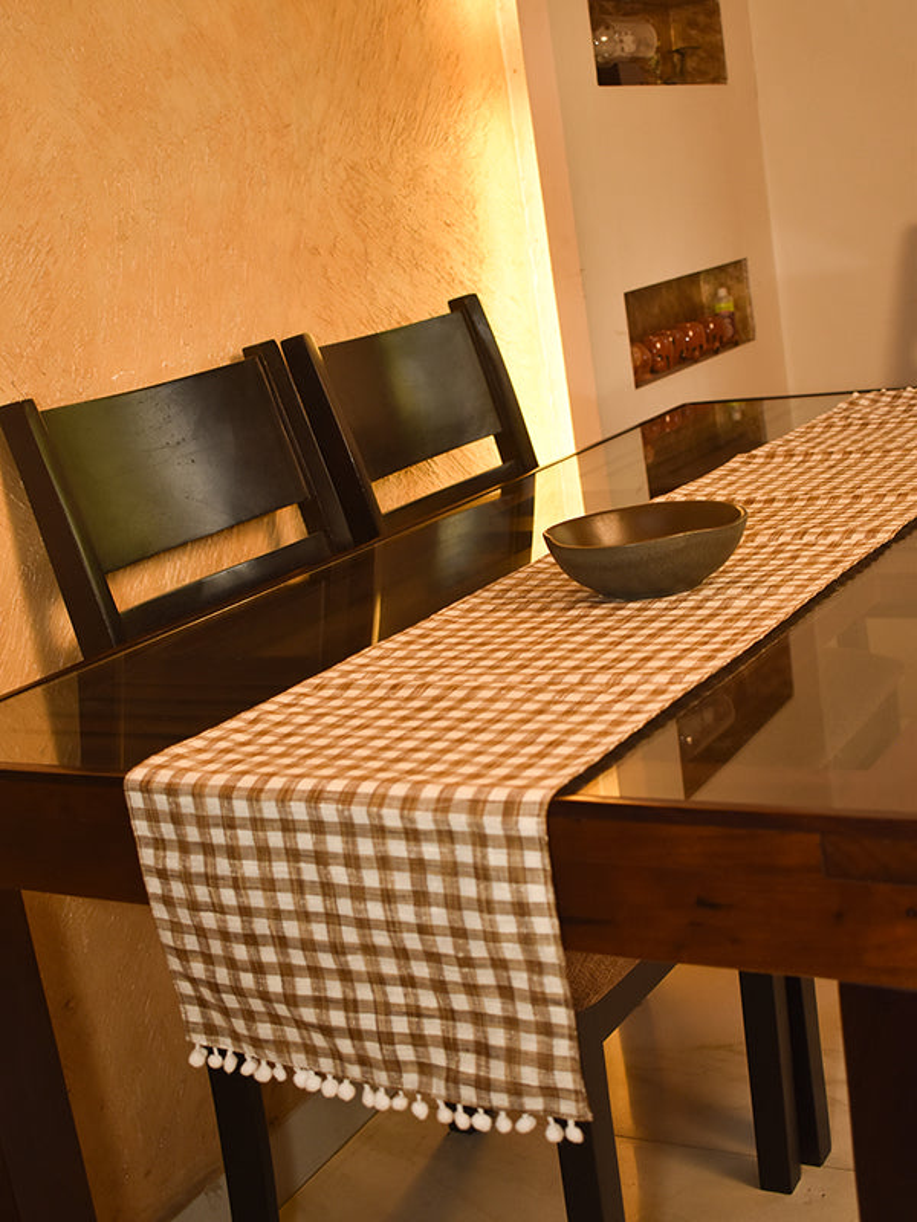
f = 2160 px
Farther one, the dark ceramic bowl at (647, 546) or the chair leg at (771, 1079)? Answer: The chair leg
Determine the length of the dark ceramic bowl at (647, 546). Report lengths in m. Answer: 0.21 m
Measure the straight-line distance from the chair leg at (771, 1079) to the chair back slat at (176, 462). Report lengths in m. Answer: 1.12 m
